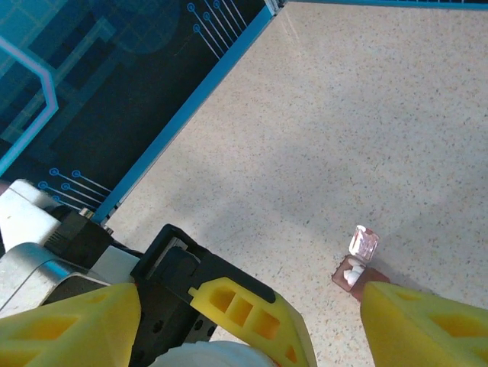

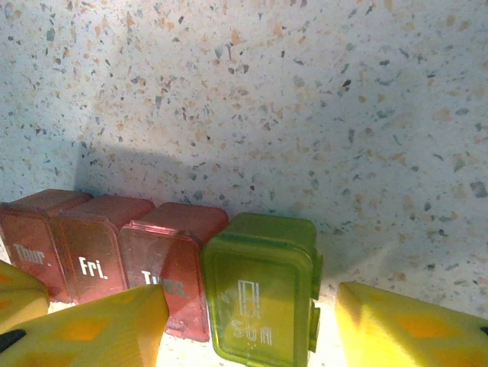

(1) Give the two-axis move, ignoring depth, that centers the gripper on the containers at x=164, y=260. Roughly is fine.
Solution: Translate 0.03 m to the left and 0.01 m up.
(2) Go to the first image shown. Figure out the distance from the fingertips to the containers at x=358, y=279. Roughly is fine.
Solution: It measures 0.29 m.
